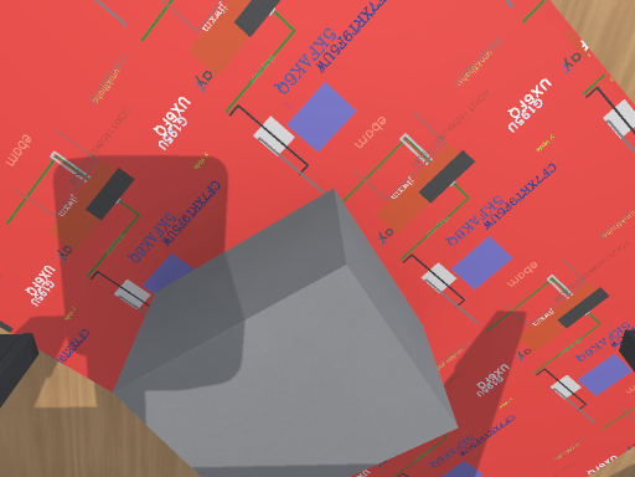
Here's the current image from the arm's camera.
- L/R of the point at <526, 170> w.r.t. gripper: right
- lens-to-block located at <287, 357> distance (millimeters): 96
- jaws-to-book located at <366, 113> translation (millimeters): 8 to the right, 33 up and 32 forward
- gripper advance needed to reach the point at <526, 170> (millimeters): 34
